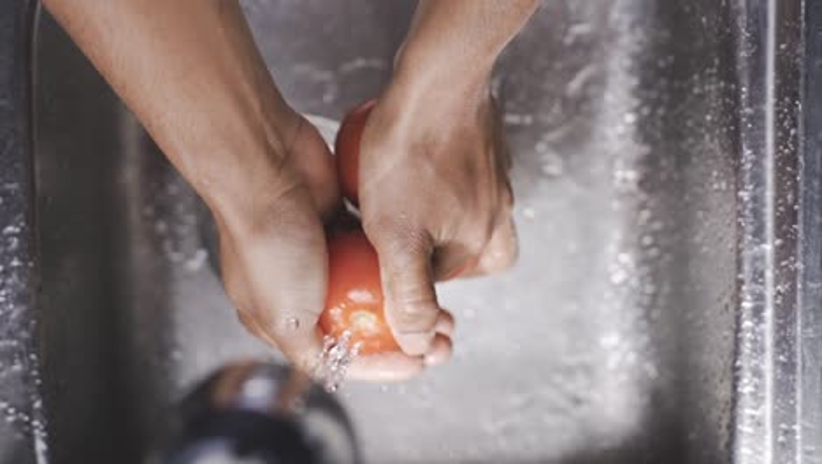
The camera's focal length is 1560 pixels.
- How far back from the lens is the red tomato at (355, 296)?
- 71.5 centimeters
- dist the red tomato at (355, 296) to point (708, 81)?
- 20.4 centimeters
- What's the camera depth reading for point (752, 210)?
- 70.8 centimeters
- Compute the norm of the vector from point (0, 78) to point (441, 85).
- 20.3 centimeters
- If I'm looking through this camera, how far away is point (0, 78)?
- 71.3 centimeters
- I want to know how far point (708, 81) is from the camera.
- 76.1 centimeters
- What's the distance to point (441, 85) from the camera position?
- 69.3 centimeters
